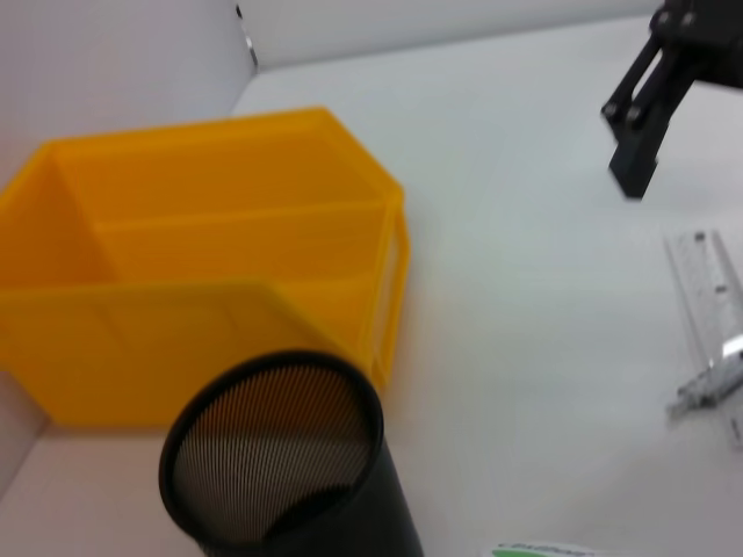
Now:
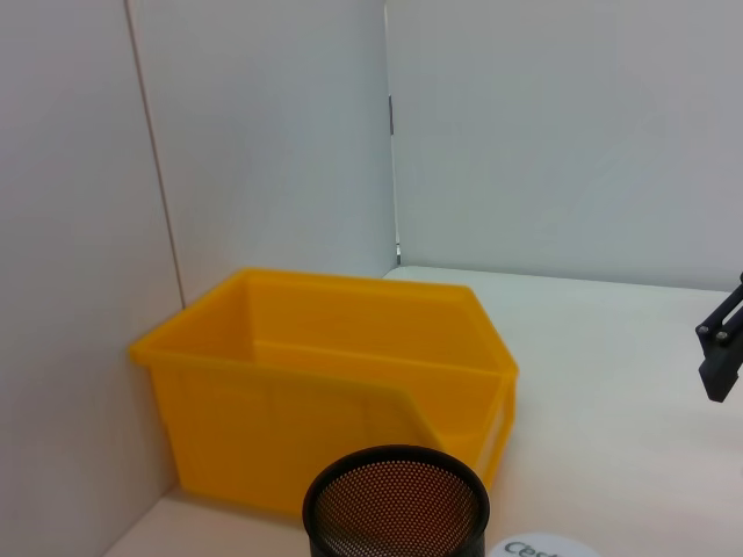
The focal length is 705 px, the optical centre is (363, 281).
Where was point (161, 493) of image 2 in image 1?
[35, 435]
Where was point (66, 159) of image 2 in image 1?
out of view
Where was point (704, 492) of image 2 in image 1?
[626, 275]
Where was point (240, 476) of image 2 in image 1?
[113, 399]
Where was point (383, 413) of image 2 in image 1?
[245, 310]
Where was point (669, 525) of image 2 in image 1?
[594, 324]
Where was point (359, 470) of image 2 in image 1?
[226, 395]
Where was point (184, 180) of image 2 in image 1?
out of view
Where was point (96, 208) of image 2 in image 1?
out of view
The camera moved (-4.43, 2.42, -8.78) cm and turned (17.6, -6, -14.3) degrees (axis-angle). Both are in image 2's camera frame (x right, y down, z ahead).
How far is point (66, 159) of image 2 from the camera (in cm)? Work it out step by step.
In image 1: out of view, so can't triangulate
Estimated depth ≈ 39.0 cm
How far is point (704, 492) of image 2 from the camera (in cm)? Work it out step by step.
In image 1: (626, 275)
Lens distortion: small
Without the rotation = (626, 275) rotated by (-17.6, 6, 14.3) degrees = (697, 586)
Parallax in y = 586 - 492 = 94 px
Pixels from centre = 586 - 281 = 305 px
Depth = (focal length * move down - pixels from centre * move ahead) / parallax = (705 * 2.42 - 305 * (-8.78)) / 94 = (1706.1 - (-2677.9)) / 94 = 4384 / 94 = 46.6 cm
